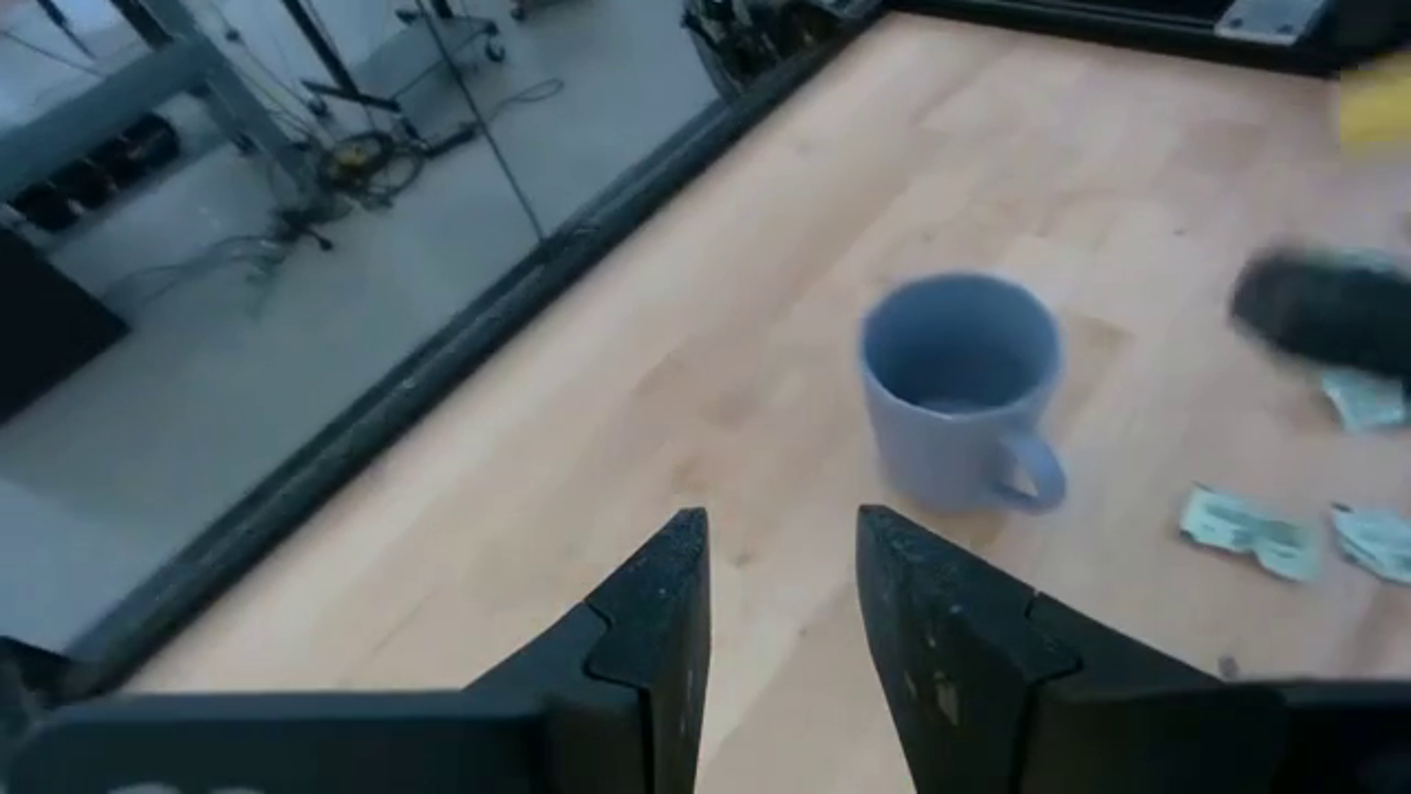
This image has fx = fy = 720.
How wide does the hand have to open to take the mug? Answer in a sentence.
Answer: I'd put it at 0.076 metres.
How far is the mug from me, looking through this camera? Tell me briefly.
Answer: Roughly 0.361 metres from the viewpoint.
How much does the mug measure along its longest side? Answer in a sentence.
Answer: I'd say 0.117 metres.
